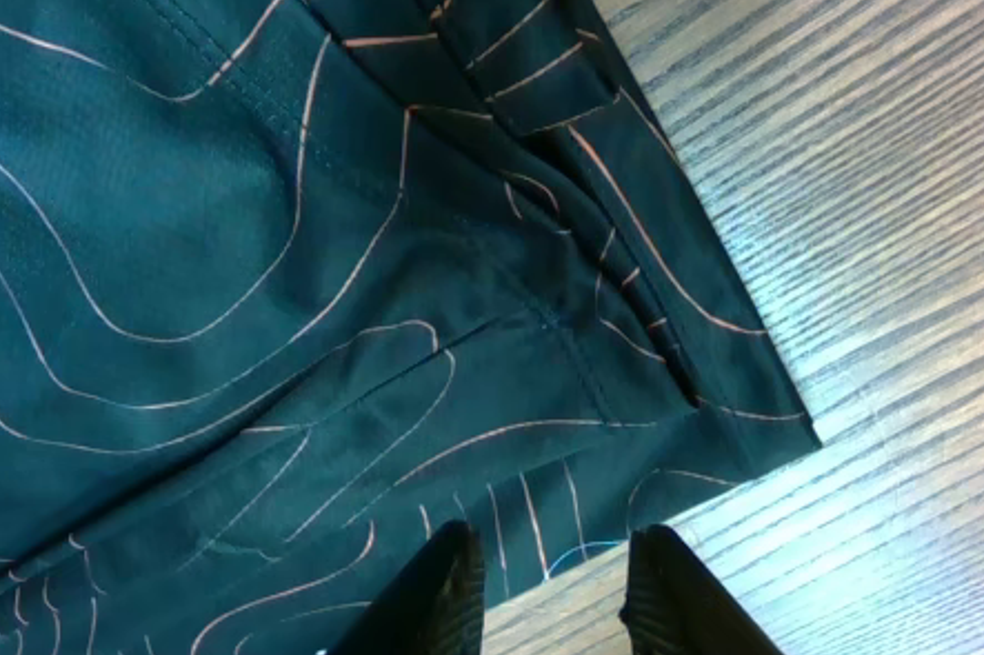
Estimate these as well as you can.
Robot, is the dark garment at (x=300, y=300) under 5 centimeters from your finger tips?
No
